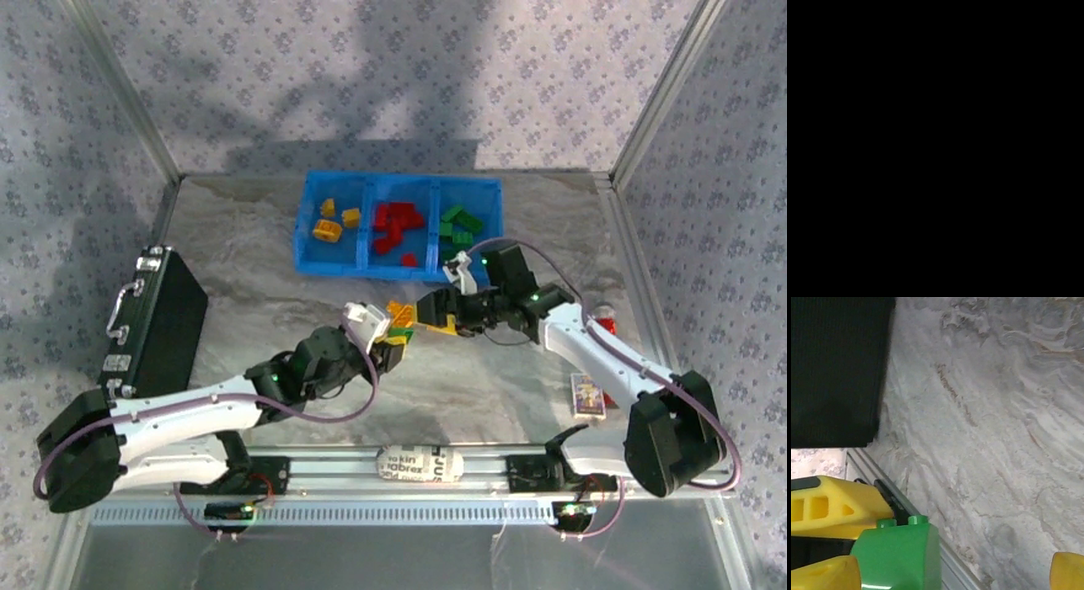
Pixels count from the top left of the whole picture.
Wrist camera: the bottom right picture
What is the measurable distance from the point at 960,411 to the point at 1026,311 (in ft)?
0.441

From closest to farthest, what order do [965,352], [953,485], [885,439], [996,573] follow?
[996,573] < [965,352] < [953,485] < [885,439]

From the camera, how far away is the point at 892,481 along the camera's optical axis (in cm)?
54.2

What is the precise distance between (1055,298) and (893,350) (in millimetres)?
331

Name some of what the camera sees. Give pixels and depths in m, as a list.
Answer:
- green lego (899, 562): 0.111 m

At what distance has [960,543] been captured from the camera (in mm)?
368

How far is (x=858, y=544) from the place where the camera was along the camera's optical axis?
4.79 inches

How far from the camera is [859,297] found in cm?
48.0

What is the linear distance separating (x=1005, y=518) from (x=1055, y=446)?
0.097 metres

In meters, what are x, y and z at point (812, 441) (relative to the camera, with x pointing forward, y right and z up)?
(0.533, -0.218, 0.003)

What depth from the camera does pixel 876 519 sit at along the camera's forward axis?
13.7 centimetres

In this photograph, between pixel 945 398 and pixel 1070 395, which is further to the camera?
pixel 945 398

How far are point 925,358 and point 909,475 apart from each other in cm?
18.4

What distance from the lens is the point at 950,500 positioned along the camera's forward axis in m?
0.386

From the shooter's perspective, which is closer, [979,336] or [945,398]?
[979,336]

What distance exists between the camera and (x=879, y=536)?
12.3 cm

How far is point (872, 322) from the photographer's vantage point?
19.92 inches

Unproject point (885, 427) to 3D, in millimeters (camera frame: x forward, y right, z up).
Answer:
(565, -97, 30)
